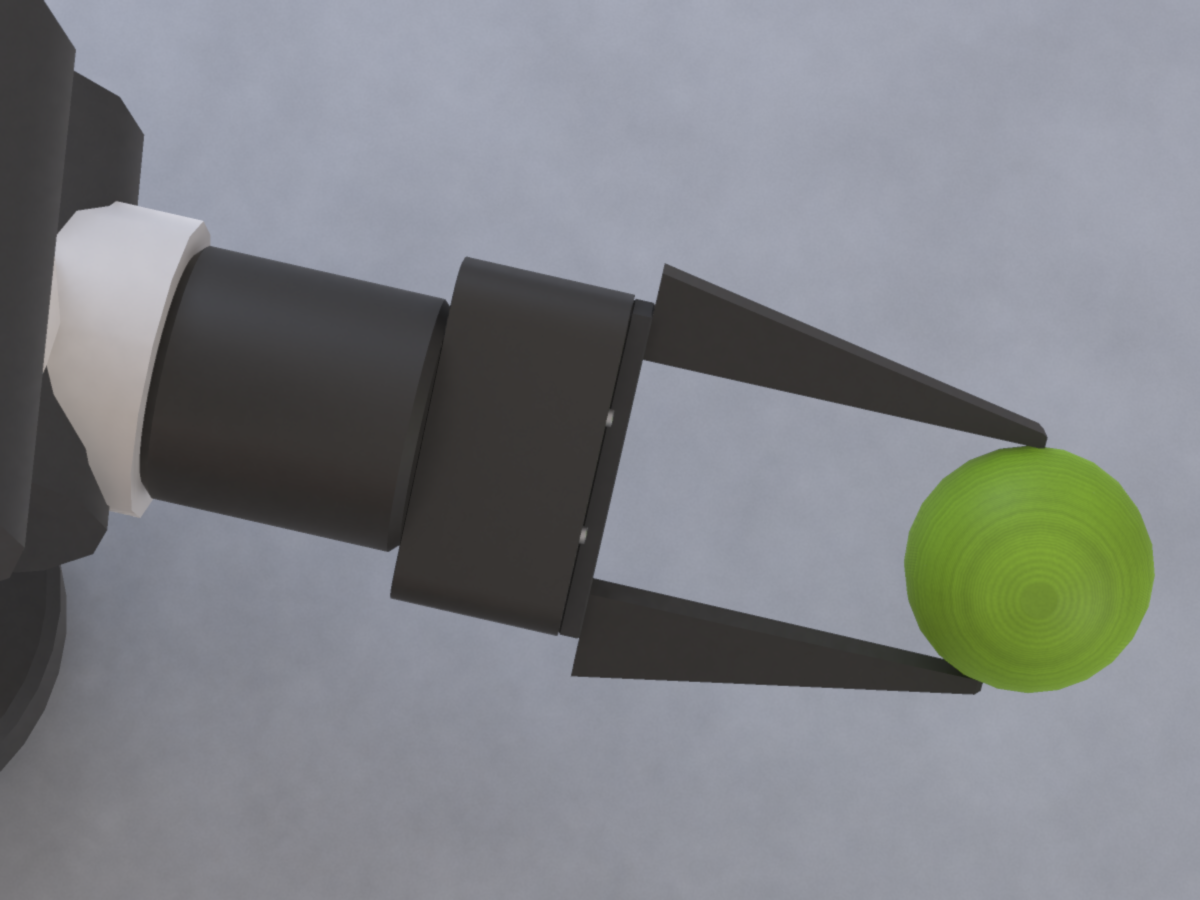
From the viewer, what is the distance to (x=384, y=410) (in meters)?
0.771

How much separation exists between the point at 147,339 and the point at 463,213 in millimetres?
233

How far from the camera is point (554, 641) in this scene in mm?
935

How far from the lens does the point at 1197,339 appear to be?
994 millimetres

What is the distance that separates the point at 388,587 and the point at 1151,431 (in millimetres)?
264

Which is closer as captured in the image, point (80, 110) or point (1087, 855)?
point (80, 110)

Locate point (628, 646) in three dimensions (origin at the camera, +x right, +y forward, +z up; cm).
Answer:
(0.8, 81.0, -5.5)

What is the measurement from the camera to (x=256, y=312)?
777 mm

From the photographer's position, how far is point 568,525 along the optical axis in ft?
2.609

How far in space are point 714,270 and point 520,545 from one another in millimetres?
214

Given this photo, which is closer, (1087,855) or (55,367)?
(55,367)

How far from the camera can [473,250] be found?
0.976 m

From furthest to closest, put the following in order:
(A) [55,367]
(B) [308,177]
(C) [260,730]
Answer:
(B) [308,177]
(C) [260,730]
(A) [55,367]

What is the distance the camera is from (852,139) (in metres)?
1.005

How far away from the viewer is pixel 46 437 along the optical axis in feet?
2.499

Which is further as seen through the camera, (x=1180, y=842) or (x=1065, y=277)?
(x=1065, y=277)

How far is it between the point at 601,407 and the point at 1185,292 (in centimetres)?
29.6

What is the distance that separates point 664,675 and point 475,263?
127 mm

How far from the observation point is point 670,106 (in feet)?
3.286

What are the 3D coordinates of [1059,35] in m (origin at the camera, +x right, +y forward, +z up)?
(0.163, 1.027, 0.147)

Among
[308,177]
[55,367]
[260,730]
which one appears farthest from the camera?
[308,177]

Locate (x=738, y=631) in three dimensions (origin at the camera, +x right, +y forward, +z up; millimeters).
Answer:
(39, 808, -51)

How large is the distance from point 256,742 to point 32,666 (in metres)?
0.077
